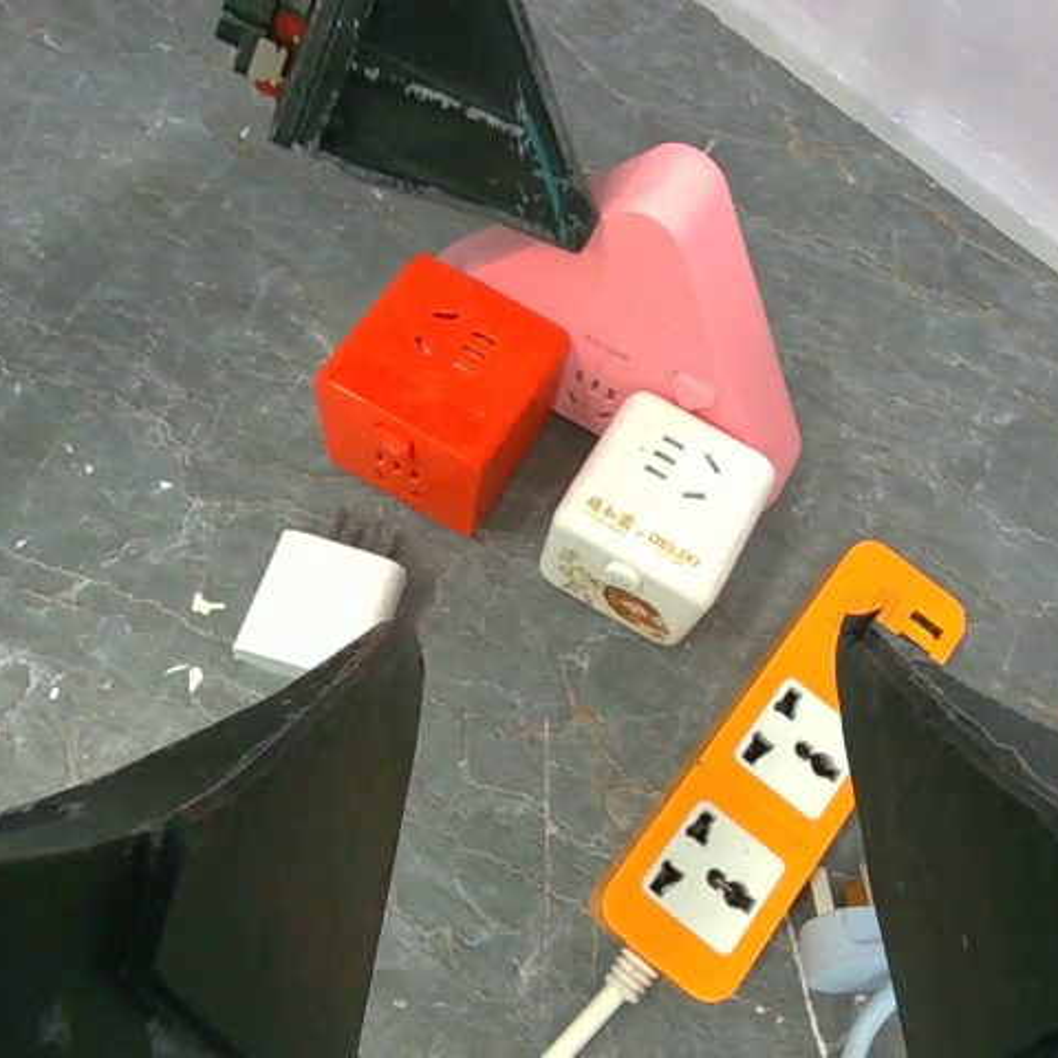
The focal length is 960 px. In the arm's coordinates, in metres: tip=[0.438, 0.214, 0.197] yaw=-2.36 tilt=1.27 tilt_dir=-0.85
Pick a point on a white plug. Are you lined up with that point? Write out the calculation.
White plug: pixel (673, 486)
Where the gripper would land if lowered straight down: (529, 781)
Offset right in the image: about 0.036 m
Offset up in the image: about 0.084 m
Image right, in the arm's axes = (cos(yaw), sin(yaw)) = (cos(-2.36), sin(-2.36)) = (-0.710, -0.704)
Image up, in the arm's axes = (-sin(yaw), cos(yaw)) = (0.704, -0.710)
Move = offset right * image right + offset up * image up = 0.036 * (-0.710, -0.704) + 0.084 * (0.704, -0.710) = (0.034, -0.085) m
New position = tip + move = (0.438, 0.214) + (0.034, -0.085) = (0.472, 0.129) m
Distance to move = sqrt(0.034^2 + (-0.085)^2) = 0.092 m
Lined up (within 0.02 m)? 0.092 >= 0.02, so no
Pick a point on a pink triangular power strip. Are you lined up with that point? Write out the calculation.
Pink triangular power strip: pixel (653, 296)
Where the gripper would land if lowered straight down: (529, 781)
Offset right in the image: about 0.023 m
Offset up in the image: about 0.128 m
Image right, in the arm's axes = (cos(yaw), sin(yaw)) = (cos(-2.36), sin(-2.36)) = (-0.710, -0.704)
Image up, in the arm's axes = (-sin(yaw), cos(yaw)) = (0.704, -0.710)
Move = offset right * image right + offset up * image up = 0.023 * (-0.710, -0.704) + 0.128 * (0.704, -0.710) = (0.074, -0.107) m
New position = tip + move = (0.438, 0.214) + (0.074, -0.107) = (0.512, 0.107) m
Distance to move = sqrt(0.074^2 + (-0.107)^2) = 0.130 m
Lined up (within 0.02 m)? 0.130 >= 0.02, so no
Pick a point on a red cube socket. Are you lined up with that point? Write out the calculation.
Red cube socket: pixel (439, 375)
Where the gripper would land if lowered straight down: (529, 781)
Offset right in the image: about -0.038 m
Offset up in the image: about 0.114 m
Image right, in the arm's axes = (cos(yaw), sin(yaw)) = (cos(-2.36), sin(-2.36)) = (-0.710, -0.704)
Image up, in the arm's axes = (-sin(yaw), cos(yaw)) = (0.704, -0.710)
Move = offset right * image right + offset up * image up = -0.038 * (-0.710, -0.704) + 0.114 * (0.704, -0.710) = (0.107, -0.054) m
New position = tip + move = (0.438, 0.214) + (0.107, -0.054) = (0.545, 0.160) m
Distance to move = sqrt(0.107^2 + (-0.054)^2) = 0.120 m
Lined up (within 0.02 m)? 0.120 >= 0.02, so no
